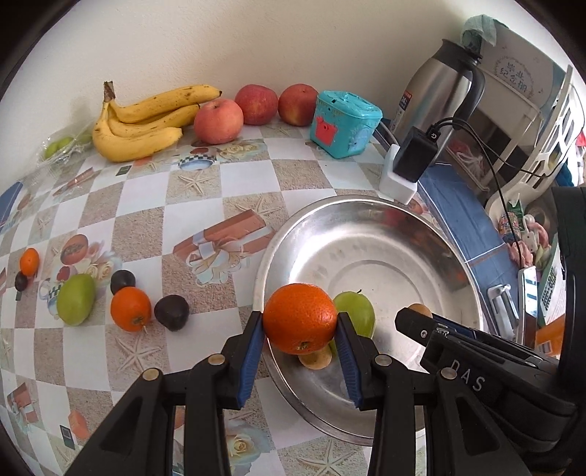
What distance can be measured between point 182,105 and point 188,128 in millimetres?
45

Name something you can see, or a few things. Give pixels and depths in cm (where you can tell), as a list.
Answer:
- small orange [130,309]: 13.2 cm
- tiny orange [29,261]
- big orange [300,318]: 10.2 cm
- white block [397,185]: 27.0 cm
- dark plum [171,312]: 14.7 cm
- steel kettle [439,88]

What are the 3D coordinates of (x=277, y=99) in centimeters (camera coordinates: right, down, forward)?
(-3.3, -26.1, 30.3)

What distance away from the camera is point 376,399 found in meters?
0.061

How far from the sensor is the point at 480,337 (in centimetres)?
11.3

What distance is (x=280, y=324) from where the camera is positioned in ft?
0.339

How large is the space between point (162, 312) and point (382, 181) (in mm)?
298

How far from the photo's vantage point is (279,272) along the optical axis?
182 mm

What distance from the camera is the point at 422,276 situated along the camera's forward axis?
22.7 cm

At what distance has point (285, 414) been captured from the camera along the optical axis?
0.142 meters

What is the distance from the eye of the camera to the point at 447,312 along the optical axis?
0.207 meters

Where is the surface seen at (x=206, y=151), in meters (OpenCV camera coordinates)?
(-0.126, -0.148, 0.270)

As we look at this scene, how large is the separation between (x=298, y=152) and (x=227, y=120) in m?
0.111

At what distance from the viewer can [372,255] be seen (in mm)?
230

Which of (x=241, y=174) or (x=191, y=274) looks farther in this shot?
(x=241, y=174)

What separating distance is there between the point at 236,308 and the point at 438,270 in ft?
0.731

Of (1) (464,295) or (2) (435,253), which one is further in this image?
(2) (435,253)

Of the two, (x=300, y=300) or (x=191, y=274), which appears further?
(x=191, y=274)
